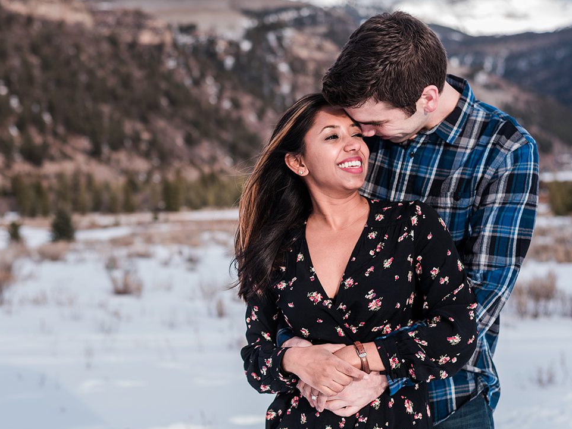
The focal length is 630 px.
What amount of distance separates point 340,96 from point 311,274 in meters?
0.55

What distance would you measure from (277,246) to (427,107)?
64 centimetres

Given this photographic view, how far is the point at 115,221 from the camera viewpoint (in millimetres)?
23877

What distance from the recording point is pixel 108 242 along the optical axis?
1570 centimetres

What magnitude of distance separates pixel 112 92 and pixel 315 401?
50.1 meters

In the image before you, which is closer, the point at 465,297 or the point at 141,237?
the point at 465,297

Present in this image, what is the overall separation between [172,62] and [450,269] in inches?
2408

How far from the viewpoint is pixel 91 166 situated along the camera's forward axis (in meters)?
40.3

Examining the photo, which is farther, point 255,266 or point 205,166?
point 205,166

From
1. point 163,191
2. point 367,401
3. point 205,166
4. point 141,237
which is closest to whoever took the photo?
point 367,401

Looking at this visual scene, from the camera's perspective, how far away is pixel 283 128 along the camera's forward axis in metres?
2.09

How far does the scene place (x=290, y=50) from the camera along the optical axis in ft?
253

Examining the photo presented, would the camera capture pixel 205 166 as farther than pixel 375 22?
Yes

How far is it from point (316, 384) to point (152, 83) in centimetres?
5355

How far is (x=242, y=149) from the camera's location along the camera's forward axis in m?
52.0

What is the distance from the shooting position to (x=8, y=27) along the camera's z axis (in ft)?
156

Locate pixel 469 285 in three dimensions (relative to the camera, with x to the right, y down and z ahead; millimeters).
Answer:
(554, 217, 1935)

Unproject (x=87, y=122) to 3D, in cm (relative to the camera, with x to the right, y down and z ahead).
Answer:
(-1381, -638, 4278)

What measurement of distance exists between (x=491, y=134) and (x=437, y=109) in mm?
190

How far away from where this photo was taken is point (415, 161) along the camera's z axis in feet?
7.14

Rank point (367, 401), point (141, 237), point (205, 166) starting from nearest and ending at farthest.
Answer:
1. point (367, 401)
2. point (141, 237)
3. point (205, 166)

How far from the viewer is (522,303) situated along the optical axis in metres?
7.67

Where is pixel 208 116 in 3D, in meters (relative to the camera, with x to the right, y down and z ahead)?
(-6.77, -8.54, 54.42)
